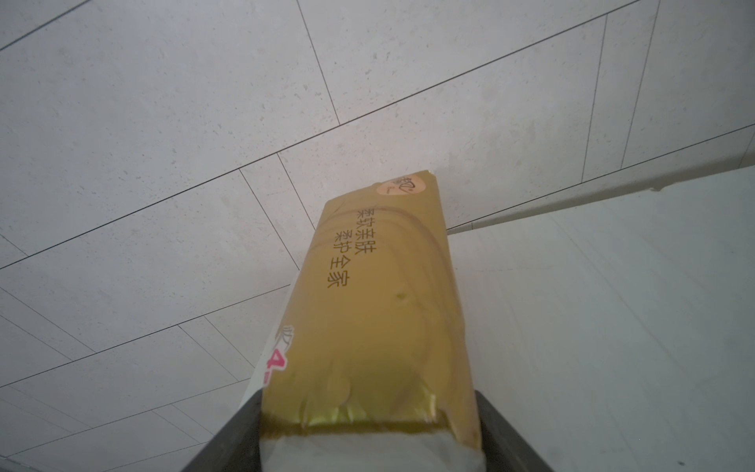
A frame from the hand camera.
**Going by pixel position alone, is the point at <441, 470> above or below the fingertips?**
below

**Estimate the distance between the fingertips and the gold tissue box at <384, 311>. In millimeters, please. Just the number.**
31

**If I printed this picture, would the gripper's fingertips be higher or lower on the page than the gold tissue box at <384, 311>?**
lower

